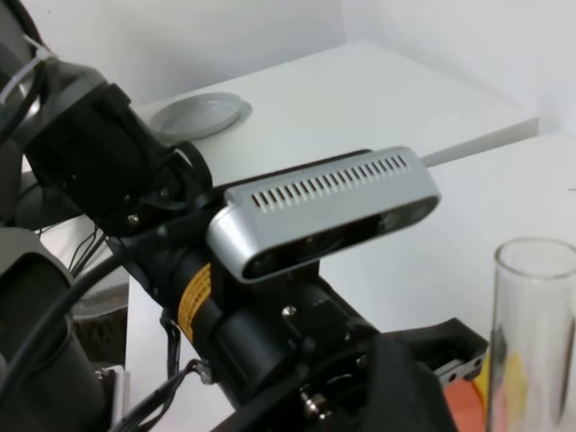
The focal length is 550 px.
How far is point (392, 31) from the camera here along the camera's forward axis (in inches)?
48.91

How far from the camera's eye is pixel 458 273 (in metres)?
0.563

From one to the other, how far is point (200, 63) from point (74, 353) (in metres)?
1.236

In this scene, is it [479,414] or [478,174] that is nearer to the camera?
[479,414]

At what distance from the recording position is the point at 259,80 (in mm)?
1261

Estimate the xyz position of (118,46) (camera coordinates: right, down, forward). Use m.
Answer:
(-0.434, -0.503, 1.495)

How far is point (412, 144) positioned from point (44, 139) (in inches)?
26.23

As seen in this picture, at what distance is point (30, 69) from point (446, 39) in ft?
2.964

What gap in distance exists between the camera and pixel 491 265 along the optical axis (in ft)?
1.841

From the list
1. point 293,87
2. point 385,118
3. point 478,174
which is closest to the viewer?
point 478,174

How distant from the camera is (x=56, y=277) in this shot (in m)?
0.429

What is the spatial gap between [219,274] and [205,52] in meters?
1.405

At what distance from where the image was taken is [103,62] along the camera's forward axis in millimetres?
1512

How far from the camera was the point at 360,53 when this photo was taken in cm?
126.0

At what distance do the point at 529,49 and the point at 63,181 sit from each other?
28.81 inches

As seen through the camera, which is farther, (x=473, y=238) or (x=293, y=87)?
(x=293, y=87)

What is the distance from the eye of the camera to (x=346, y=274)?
0.600 meters

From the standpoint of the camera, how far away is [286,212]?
0.695 ft

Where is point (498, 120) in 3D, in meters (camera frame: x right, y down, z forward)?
(0.340, -0.173, 0.854)

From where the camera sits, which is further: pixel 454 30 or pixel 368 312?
pixel 454 30

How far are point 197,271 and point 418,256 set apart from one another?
38.6cm

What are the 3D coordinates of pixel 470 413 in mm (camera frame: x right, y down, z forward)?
(128, 121, 369)

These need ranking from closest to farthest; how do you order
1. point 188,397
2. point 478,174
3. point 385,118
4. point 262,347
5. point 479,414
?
point 262,347 < point 479,414 < point 188,397 < point 478,174 < point 385,118
